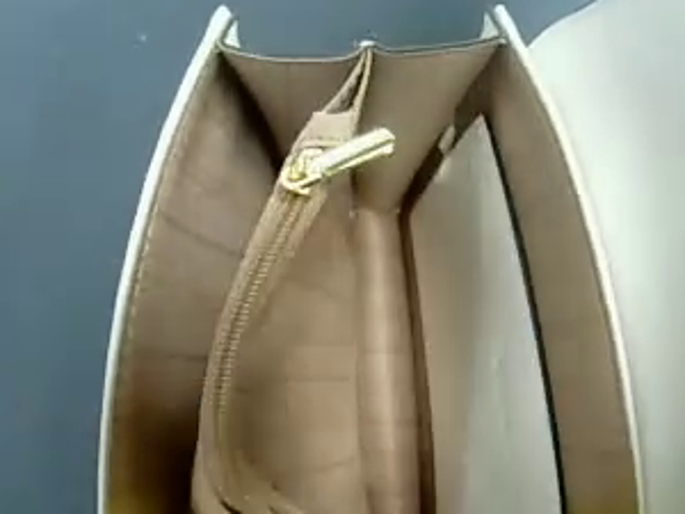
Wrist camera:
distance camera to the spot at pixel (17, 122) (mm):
181
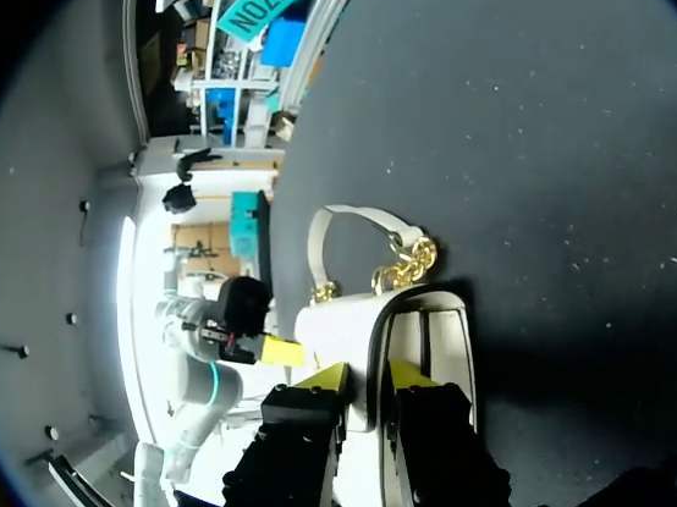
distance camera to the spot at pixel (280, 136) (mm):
3308
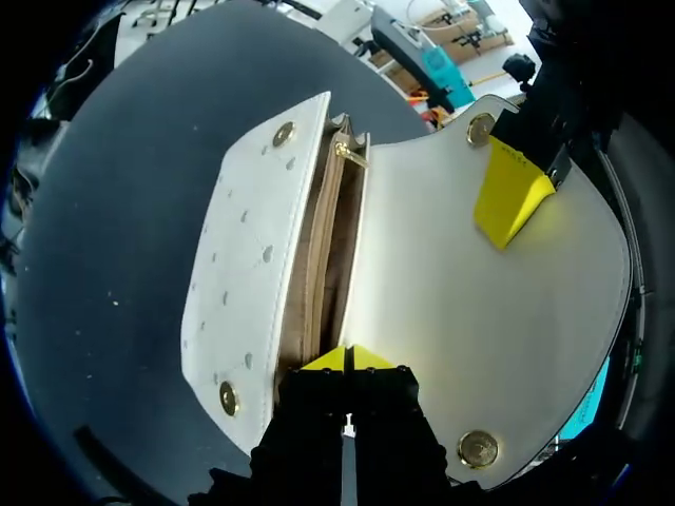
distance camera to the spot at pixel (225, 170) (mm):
173
